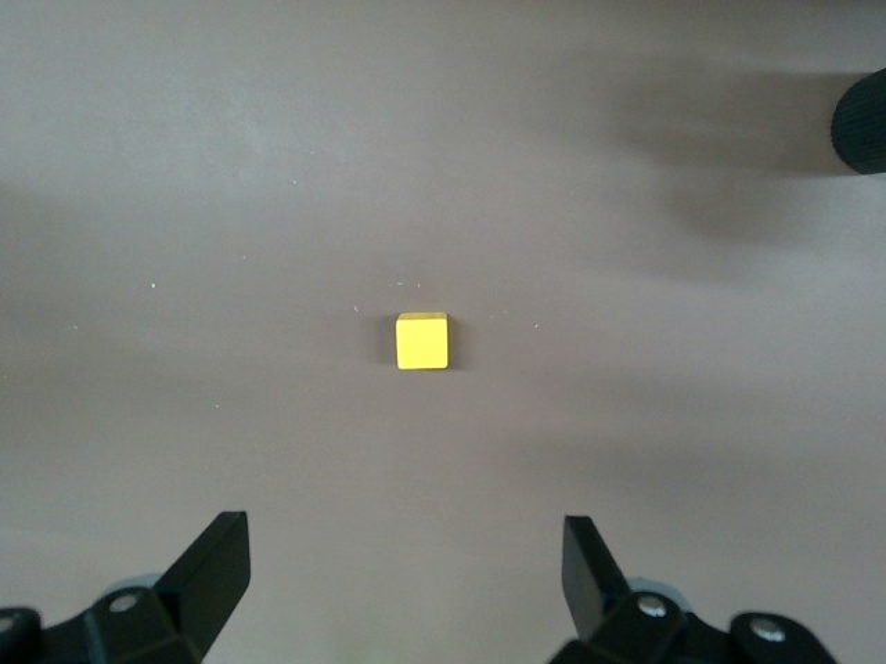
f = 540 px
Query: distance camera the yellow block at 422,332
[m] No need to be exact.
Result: About 0.52 m
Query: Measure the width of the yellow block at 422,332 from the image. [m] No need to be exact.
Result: About 0.05 m
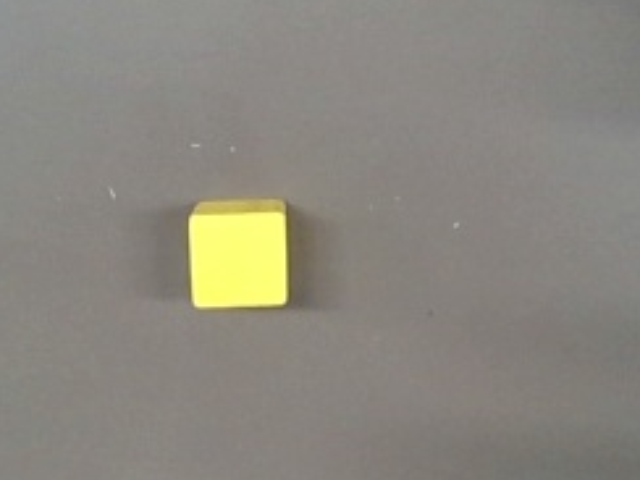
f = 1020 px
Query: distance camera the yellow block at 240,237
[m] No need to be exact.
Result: About 0.52 m
